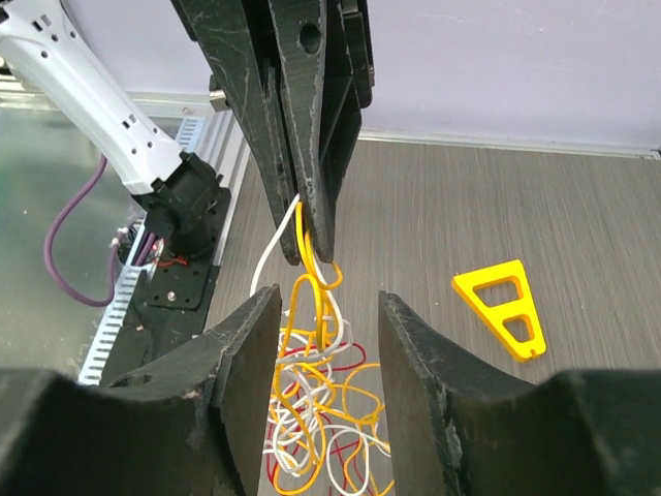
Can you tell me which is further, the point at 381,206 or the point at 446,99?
the point at 446,99

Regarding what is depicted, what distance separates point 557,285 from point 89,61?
0.592 m

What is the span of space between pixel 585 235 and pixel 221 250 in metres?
0.512

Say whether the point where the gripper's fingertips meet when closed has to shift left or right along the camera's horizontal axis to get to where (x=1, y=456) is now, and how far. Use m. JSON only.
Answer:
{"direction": "left", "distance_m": 0.022}

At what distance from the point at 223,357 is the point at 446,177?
0.647 meters

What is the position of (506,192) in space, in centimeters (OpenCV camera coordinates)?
(26.7, -8.4, 67.1)

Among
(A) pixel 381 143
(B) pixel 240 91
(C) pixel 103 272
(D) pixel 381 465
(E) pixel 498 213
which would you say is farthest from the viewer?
(A) pixel 381 143

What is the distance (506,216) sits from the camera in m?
0.645

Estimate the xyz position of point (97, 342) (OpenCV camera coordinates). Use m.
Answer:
(-0.280, 0.114, 0.537)

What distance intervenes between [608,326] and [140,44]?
0.797 m

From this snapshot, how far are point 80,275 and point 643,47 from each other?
850mm

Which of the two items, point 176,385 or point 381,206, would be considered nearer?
point 176,385

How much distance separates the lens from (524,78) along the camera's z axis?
698 millimetres

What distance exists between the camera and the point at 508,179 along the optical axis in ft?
2.253

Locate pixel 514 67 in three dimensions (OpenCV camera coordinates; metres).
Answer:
(0.286, -0.279, 0.684)

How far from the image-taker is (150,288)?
1.874 feet

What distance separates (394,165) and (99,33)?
51.2cm

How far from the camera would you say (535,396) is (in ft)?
0.129

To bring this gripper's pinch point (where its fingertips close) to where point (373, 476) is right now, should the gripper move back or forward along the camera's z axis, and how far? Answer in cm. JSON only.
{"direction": "forward", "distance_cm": 30.8}

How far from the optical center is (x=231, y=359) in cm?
8.7

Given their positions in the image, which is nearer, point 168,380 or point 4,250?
point 168,380

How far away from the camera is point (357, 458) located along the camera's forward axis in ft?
1.533

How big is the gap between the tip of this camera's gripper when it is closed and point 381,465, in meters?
0.382

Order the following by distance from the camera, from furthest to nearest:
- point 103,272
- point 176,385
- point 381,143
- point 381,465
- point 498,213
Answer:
point 381,143 → point 498,213 → point 103,272 → point 381,465 → point 176,385

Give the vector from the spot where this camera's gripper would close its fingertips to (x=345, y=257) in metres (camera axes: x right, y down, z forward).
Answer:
(0.022, -0.004, 0.458)

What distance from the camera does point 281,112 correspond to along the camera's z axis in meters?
0.164

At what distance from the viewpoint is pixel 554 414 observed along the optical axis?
0.119 feet
